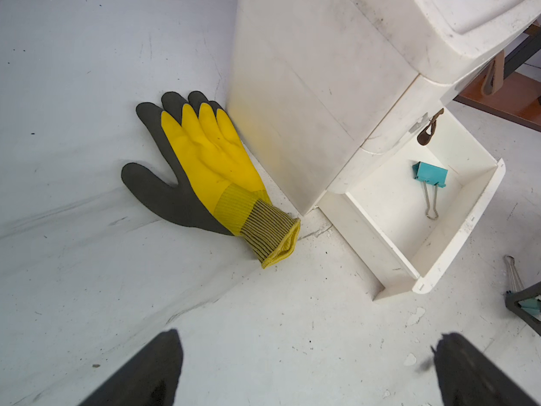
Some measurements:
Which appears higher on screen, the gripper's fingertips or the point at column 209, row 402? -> the gripper's fingertips
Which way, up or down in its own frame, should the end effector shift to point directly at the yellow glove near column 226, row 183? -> down
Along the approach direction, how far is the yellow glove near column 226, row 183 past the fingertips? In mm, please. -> 223 millimeters
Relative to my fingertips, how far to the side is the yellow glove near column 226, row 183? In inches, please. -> left: 3.8 inches
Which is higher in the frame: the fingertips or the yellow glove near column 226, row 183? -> the yellow glove near column 226, row 183
